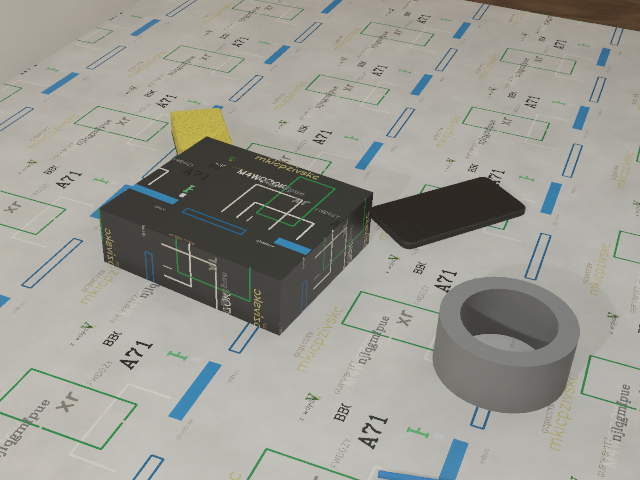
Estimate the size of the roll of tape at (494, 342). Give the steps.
Real size ≈ 10.3 cm
Endpoints: (437, 328), (572, 362)
Size in pixels = √((572 − 437)² + (362 − 328)²) = 139 px
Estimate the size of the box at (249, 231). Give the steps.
Real size ≈ 20.1 cm
Endpoints: (136, 183), (341, 270)
Size in pixels = √((341 − 136)² + (270 − 183)²) = 223 px
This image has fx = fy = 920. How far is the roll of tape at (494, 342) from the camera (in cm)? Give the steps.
Depth = focal length × real size / size in pixels = 920 × 10.3 / 139 = 68.2 cm
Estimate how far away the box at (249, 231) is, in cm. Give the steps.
Depth = focal length × real size / size in pixels = 920 × 20.1 / 223 = 82.9 cm
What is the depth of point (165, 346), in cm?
74.3
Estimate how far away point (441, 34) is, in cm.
130.6
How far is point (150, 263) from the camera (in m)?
0.799
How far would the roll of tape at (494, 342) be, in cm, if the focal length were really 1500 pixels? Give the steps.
Depth = focal length × real size / size in pixels = 1500 × 10.3 / 139 = 111.2 cm
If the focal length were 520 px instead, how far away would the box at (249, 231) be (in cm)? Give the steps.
Depth = focal length × real size / size in pixels = 520 × 20.1 / 223 = 46.9 cm
